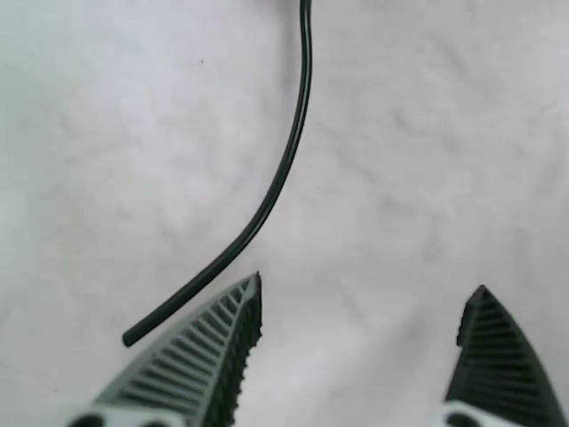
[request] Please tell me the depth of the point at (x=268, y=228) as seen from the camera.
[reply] Roughly 15.1 cm.
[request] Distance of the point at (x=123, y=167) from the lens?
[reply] I'd say 15.4 cm.
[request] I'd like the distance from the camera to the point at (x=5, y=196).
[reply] 15.7 cm or so.
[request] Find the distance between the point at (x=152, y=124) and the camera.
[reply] 15.1 cm, roughly.
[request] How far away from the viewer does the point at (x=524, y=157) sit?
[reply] It's 13.9 cm away.
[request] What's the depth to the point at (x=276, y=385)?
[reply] It's roughly 15.6 cm from the lens.
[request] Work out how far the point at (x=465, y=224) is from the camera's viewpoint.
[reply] Looks like 14.3 cm.
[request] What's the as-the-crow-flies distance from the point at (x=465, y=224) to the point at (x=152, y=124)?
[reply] It comes to 12.0 cm.
